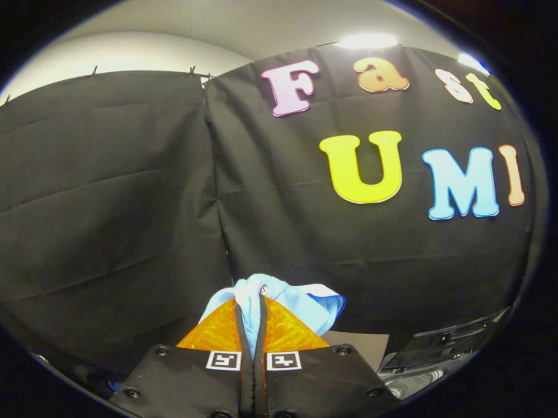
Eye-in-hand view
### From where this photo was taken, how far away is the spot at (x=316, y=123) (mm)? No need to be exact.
739 mm

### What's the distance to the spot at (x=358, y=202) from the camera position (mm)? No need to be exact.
736 mm

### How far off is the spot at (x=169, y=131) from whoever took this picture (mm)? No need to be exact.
697 mm

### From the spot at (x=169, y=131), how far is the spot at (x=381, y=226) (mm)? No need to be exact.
969 mm

